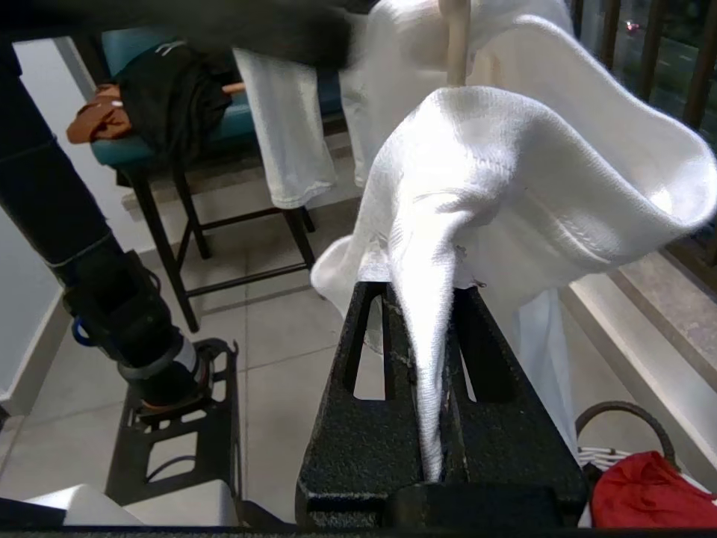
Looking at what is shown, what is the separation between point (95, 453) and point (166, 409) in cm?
79.5

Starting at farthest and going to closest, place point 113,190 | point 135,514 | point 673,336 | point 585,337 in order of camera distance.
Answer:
point 113,190 → point 585,337 → point 673,336 → point 135,514

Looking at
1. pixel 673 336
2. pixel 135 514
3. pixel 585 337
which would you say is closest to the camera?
pixel 135 514

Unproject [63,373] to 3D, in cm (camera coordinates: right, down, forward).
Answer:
(-88.4, 31.2, 147.3)

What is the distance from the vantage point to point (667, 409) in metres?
0.911

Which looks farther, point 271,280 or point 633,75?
point 271,280

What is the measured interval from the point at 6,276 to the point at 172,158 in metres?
0.737

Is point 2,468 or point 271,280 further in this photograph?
point 271,280

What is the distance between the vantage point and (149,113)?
1.067 m

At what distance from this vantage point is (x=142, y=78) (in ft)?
3.655

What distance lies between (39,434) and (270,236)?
36.05 inches

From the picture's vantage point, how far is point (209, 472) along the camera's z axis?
1.763 feet

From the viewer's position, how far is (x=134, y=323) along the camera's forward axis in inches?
20.92

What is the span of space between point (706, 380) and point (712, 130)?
16.58 inches

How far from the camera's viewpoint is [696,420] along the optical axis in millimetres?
843

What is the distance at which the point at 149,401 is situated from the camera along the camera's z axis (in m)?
0.601

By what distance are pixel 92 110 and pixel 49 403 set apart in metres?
0.833

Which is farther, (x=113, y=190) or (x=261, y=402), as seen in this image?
(x=113, y=190)

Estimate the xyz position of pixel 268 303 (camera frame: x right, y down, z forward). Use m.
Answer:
(-0.280, 0.107, 1.527)

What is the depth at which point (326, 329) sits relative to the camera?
1.382m

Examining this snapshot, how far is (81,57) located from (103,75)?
0.229 ft

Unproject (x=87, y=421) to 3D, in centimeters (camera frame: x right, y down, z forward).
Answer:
(-72.0, 40.6, 130.5)

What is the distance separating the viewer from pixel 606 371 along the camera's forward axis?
1.075m
